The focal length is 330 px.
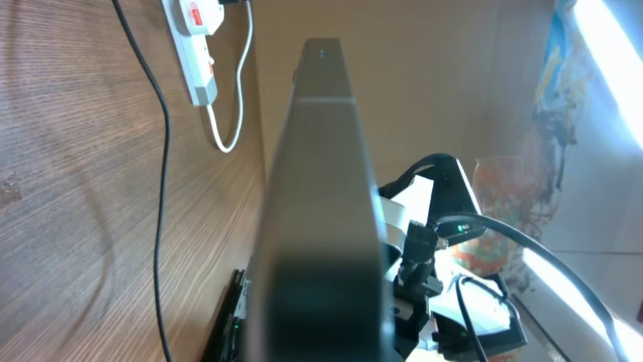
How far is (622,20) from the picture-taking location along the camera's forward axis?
1675 mm

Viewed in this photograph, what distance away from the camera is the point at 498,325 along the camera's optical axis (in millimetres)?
378

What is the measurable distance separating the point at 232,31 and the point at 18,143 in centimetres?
53.1

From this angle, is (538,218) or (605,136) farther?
(538,218)

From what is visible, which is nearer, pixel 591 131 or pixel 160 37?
pixel 160 37

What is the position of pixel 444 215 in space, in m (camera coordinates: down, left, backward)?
(0.022, -0.080, -0.213)

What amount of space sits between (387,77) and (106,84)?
717 mm

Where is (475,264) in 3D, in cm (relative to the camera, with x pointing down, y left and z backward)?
(70.5, -130.4, -275.1)

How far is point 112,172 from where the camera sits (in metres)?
0.282

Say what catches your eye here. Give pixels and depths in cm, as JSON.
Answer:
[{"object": "charger", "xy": [163, 181], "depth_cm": 36.8}]

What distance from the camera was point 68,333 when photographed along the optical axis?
23.3cm

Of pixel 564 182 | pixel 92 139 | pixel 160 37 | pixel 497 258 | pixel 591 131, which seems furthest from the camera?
pixel 497 258

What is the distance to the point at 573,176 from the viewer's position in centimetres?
242.5

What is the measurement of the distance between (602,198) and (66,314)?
3.211m

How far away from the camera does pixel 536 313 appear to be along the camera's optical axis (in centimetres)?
264.7

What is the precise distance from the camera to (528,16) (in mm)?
819

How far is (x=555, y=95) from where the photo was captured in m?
2.226

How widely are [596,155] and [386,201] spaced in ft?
9.709
